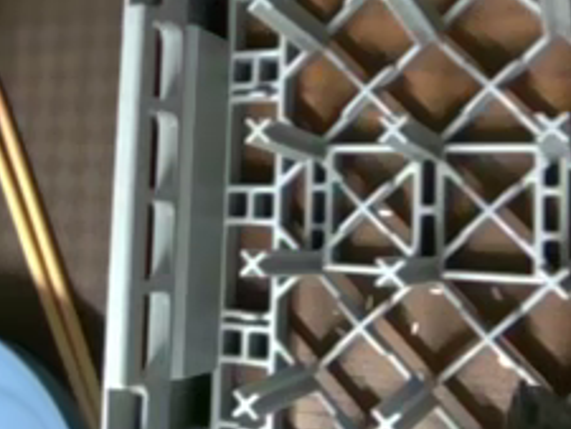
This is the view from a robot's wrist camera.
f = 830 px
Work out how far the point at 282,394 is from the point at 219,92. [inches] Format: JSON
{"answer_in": 5.7}
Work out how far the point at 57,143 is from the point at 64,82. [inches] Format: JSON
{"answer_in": 1.4}
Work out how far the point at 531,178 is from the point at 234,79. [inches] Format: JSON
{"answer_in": 5.7}
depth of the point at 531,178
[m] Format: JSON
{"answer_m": 0.366}
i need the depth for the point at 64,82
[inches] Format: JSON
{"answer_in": 18.1}
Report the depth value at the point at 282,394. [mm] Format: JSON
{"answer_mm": 365}
